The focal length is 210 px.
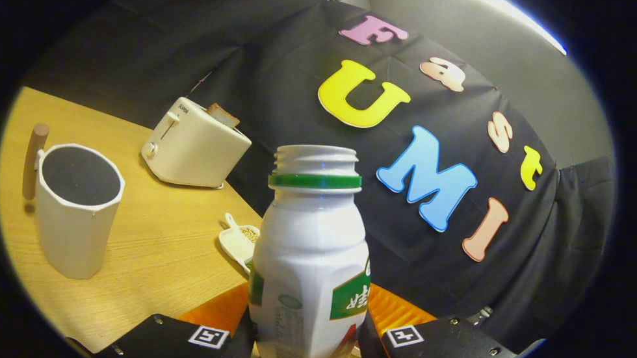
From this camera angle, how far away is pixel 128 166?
282 mm

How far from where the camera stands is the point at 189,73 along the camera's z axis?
827 mm

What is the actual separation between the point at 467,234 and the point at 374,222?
0.393 metres

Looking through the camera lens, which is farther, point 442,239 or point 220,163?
point 442,239

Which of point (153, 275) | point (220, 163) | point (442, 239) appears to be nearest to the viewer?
point (153, 275)

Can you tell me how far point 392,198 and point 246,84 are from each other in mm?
821

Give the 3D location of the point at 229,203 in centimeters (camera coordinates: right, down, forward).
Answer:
(-22.5, 6.8, 50.0)

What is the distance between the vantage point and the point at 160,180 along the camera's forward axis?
1.103ft

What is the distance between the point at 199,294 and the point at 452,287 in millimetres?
845

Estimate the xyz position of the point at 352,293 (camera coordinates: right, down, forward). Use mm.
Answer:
(15, 55, 77)

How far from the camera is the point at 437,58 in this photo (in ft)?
2.682

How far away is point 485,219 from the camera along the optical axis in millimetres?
645

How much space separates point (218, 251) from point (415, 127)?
77.5 cm

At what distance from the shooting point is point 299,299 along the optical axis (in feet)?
0.233

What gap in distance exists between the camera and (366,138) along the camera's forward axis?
73.6 centimetres

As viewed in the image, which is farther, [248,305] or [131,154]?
[131,154]

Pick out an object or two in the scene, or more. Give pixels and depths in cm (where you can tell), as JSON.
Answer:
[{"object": "toaster", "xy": [194, 145], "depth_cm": 35.1}, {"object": "uncapped white juice bottle", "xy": [309, 266], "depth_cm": 7.3}, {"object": "white cup", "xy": [77, 211]}, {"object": "desk", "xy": [162, 266], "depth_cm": 17.4}, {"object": "small scoop", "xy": [237, 240], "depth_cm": 32.4}]

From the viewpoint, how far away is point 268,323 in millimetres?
75
